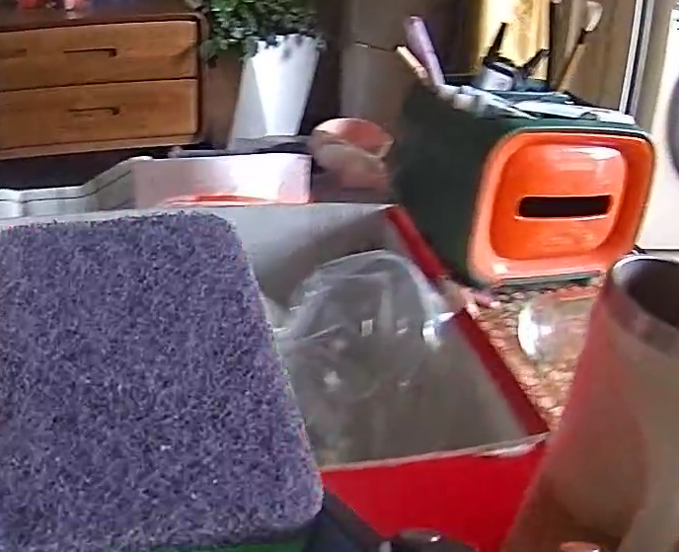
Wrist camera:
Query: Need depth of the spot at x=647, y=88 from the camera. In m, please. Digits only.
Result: 1.695
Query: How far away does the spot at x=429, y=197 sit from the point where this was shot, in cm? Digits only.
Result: 58.9
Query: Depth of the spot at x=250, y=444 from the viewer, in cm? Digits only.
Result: 11.3
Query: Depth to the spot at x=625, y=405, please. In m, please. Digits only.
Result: 0.323
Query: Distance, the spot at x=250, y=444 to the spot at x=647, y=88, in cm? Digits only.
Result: 184.3
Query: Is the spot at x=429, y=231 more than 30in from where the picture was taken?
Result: nope
